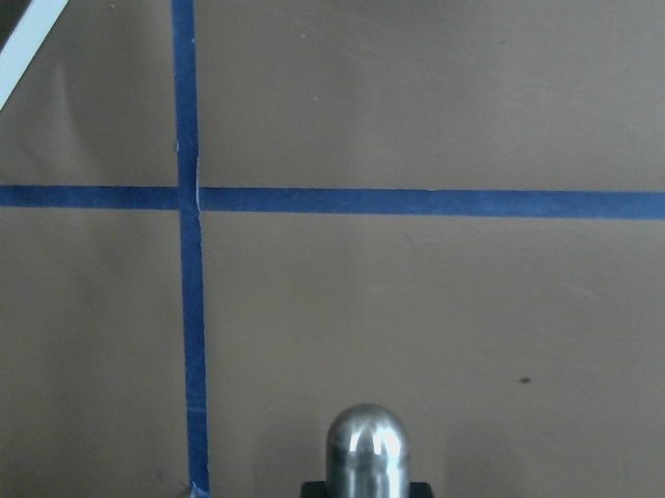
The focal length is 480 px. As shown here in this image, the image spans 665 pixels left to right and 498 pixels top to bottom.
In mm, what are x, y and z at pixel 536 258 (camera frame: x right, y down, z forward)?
(76, 3, 180)

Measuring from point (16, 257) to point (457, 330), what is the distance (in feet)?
0.659

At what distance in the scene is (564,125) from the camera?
0.173 metres

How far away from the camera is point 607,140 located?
17.0 cm

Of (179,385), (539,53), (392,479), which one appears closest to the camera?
(392,479)

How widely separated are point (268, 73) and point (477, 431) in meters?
0.164

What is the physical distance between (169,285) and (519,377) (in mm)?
148

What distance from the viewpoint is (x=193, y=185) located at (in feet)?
0.665

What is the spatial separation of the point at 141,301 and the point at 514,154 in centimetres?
16.6

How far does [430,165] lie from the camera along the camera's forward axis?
183 mm

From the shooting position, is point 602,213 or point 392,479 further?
point 602,213

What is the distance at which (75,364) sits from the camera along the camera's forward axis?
0.225m

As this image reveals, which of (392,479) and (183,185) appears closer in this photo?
(392,479)

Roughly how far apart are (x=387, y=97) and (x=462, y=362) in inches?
4.21

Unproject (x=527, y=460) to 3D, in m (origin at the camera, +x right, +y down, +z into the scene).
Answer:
(0.076, 0.082, 0.189)

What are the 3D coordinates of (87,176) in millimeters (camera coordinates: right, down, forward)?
(-107, -33, 212)

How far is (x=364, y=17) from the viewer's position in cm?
18.1

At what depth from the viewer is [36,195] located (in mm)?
218

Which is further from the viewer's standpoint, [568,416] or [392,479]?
[568,416]

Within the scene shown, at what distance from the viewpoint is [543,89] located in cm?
17.2

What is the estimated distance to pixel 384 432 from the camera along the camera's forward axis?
0.545 feet

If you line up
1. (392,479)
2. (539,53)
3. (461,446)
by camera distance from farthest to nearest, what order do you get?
(461,446), (539,53), (392,479)

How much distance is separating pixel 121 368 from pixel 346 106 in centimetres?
15.3
